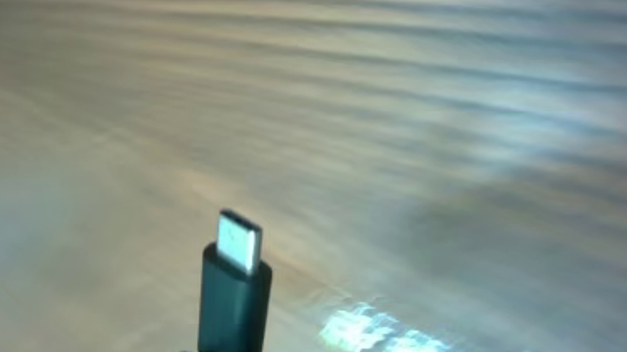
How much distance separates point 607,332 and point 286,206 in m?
0.09

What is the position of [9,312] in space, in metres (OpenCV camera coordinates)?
(-0.159, 0.071, 0.259)

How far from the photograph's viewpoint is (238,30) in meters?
0.17

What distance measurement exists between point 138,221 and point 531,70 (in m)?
0.14

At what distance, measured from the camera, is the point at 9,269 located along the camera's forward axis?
25.1 cm

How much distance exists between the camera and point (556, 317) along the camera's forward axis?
14.1 cm

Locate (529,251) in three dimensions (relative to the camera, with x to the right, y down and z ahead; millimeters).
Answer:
(53, 19, 141)

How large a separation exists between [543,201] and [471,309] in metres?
0.04

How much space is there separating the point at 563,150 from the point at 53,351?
23.6 centimetres

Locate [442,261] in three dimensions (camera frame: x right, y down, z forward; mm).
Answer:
(34, 23, 151)

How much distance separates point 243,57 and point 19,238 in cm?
15.6

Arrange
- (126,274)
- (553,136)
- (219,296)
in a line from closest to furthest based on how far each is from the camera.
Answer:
(219,296)
(553,136)
(126,274)

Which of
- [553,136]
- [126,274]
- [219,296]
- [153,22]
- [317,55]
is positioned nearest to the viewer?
[219,296]

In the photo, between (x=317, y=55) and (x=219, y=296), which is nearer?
(x=219, y=296)

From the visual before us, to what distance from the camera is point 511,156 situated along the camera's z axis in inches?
5.45

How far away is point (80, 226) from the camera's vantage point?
0.716 feet

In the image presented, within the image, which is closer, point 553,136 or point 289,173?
point 553,136

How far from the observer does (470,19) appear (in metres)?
0.14

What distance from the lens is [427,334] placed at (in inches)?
6.19

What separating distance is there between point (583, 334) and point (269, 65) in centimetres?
10.9

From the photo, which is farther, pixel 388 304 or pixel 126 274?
pixel 126 274

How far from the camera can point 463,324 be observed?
0.15 meters

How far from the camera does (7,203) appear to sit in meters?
0.24
